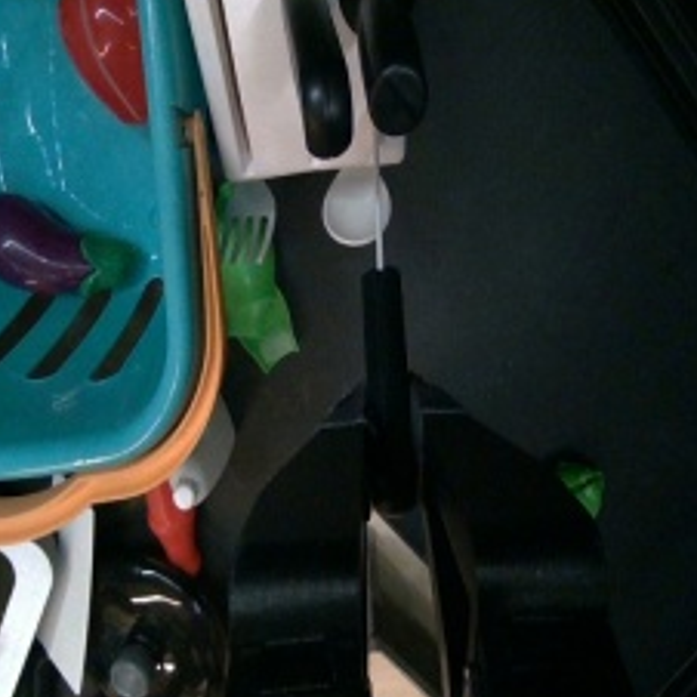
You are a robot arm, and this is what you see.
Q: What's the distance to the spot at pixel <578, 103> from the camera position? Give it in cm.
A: 26.8cm
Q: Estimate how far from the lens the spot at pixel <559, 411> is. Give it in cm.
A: 31.1cm
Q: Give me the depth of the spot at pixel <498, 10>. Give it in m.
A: 0.257m
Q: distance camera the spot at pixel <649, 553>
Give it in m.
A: 0.336m
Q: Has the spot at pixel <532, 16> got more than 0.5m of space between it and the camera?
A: no
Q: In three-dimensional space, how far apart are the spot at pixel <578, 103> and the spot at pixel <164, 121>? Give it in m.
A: 0.227m
